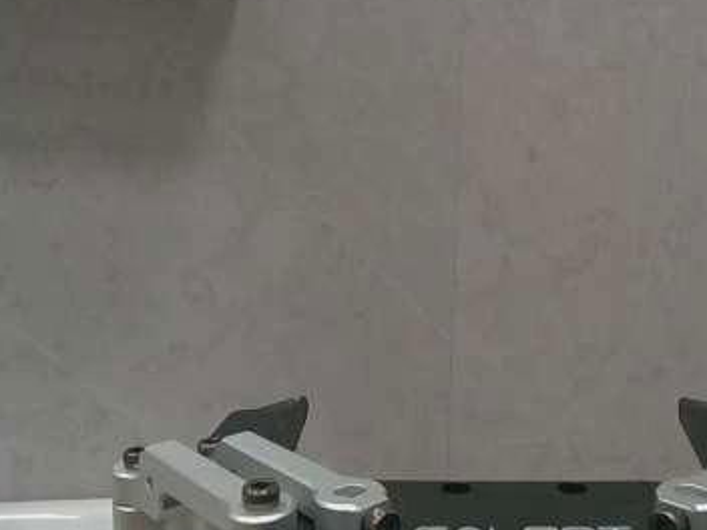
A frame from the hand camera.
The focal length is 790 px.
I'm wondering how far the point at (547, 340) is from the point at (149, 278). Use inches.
around 12.0 in
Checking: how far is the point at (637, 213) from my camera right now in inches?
around 23.7 in
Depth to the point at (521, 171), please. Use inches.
around 23.3 in
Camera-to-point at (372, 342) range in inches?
around 23.8 in
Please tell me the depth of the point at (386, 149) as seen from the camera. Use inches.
around 23.0 in
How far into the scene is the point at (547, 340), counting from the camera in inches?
around 24.1 in
